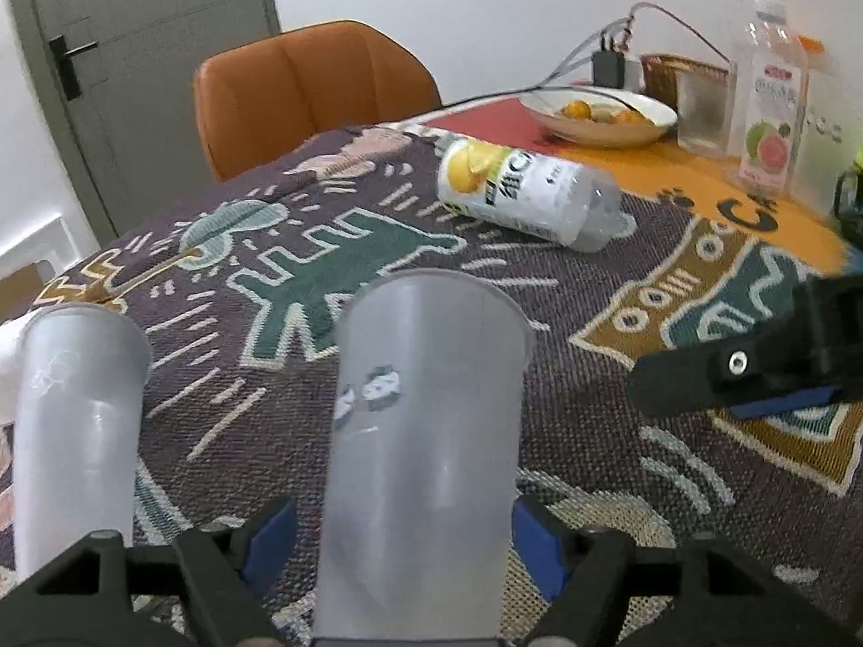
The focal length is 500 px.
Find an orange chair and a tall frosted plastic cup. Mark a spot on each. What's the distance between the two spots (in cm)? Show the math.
Orange chair: pixel (311, 86), depth ≈ 77.3 cm
Tall frosted plastic cup: pixel (421, 448), depth ≈ 14.3 cm
Gap across the image ≈ 58.7 cm
Depth gap = 77.3 - 14.3 = 63.0 cm
Straight-line distance = √(gap across the image² + depth gap²) = √(58.7² + 63.0²) = 86.1 cm
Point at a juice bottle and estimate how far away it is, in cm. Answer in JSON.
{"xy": [769, 113], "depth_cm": 34.1}
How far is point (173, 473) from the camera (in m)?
0.240
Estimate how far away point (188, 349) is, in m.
0.310
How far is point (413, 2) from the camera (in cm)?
98.6
